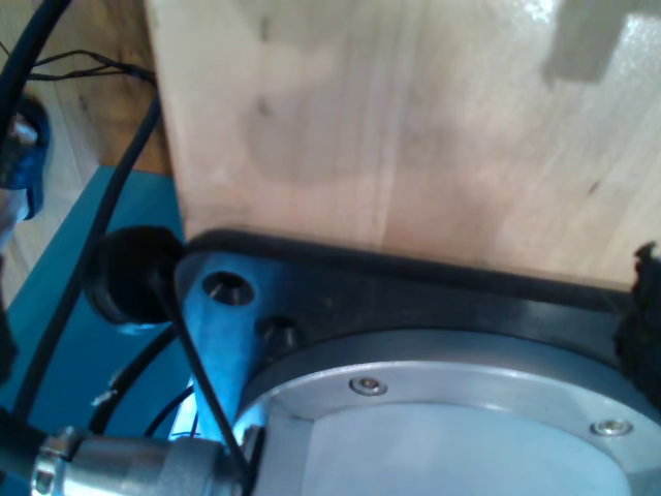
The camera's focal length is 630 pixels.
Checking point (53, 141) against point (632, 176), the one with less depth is point (632, 176).
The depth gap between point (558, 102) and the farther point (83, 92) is 103 centimetres.
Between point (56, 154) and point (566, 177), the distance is 129 centimetres.
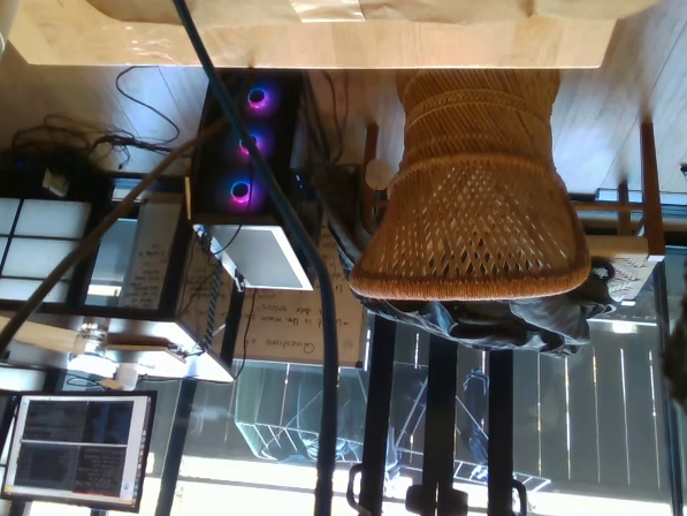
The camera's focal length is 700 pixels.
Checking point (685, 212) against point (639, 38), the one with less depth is point (639, 38).
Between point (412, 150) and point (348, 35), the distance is 106 centimetres.
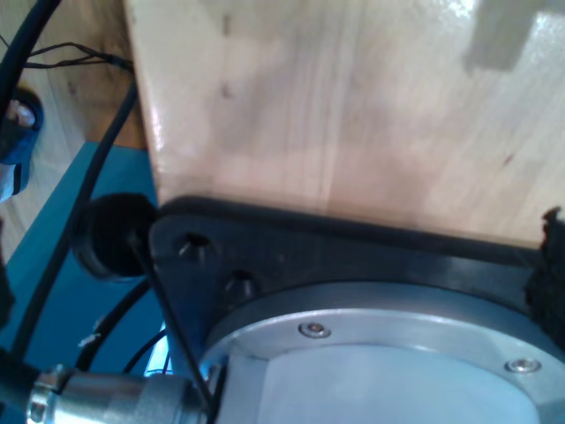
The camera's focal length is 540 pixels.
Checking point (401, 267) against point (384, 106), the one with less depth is point (384, 106).
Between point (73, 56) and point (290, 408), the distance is 111 centimetres.
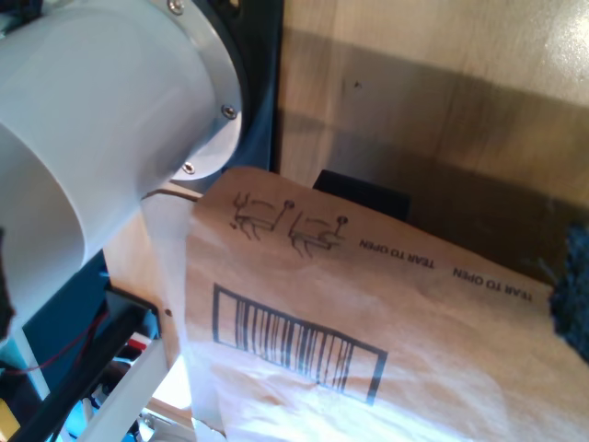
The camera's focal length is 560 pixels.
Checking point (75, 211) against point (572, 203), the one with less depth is point (75, 211).
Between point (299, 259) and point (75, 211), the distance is 8 centimetres.
